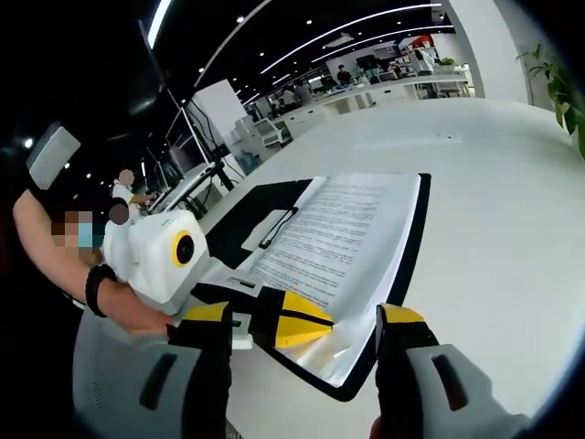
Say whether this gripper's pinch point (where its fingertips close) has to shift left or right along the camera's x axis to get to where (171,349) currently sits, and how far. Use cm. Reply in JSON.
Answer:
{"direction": "left", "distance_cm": 5.4}

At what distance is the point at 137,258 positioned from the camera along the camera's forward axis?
0.10 metres

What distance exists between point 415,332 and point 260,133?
371.0cm

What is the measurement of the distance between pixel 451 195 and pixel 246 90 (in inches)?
231.16

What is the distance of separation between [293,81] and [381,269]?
19.326 ft

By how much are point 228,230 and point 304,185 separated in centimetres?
20.4

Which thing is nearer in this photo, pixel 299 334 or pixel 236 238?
pixel 299 334

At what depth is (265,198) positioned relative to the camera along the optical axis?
46.8cm

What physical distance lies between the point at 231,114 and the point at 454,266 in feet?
15.99

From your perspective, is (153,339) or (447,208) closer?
(153,339)

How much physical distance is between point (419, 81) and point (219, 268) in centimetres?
247.5

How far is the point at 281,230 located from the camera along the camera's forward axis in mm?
302

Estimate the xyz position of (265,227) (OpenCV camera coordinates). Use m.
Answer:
(-0.064, 0.006, 0.356)

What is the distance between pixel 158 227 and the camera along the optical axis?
108mm

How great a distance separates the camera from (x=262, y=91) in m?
4.54

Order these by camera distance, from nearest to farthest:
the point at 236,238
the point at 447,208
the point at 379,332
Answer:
the point at 379,332
the point at 447,208
the point at 236,238

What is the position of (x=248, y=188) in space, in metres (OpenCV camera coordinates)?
(-0.170, -0.115, 0.611)

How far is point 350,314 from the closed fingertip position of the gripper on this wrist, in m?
0.05

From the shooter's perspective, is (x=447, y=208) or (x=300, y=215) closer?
(x=447, y=208)

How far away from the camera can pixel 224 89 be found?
3.69 m

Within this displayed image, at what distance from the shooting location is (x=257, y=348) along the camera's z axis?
0.555 feet

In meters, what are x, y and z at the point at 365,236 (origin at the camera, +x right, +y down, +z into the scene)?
(0.076, 0.015, 0.215)

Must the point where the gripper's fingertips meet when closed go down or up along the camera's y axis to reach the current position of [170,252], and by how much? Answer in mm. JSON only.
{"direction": "up", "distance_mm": 42}

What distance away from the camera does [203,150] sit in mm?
568

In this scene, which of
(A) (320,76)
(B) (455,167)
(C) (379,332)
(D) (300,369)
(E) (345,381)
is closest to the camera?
(C) (379,332)

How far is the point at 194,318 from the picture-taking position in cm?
8.0

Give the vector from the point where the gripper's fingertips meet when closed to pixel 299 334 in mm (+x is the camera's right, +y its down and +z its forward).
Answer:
(-5, 24, 7)
